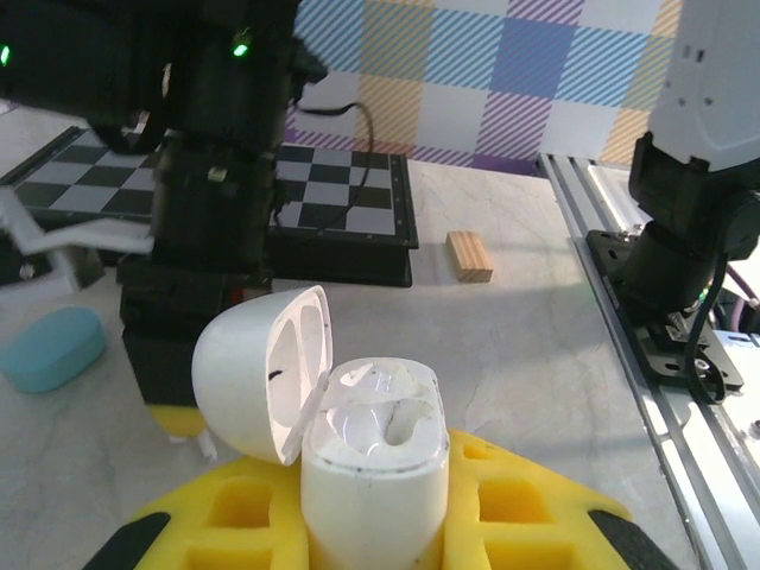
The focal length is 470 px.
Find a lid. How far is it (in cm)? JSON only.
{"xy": [263, 359], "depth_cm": 5.8}
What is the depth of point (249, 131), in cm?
20.9
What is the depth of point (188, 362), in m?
0.21
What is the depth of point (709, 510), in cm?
26.5
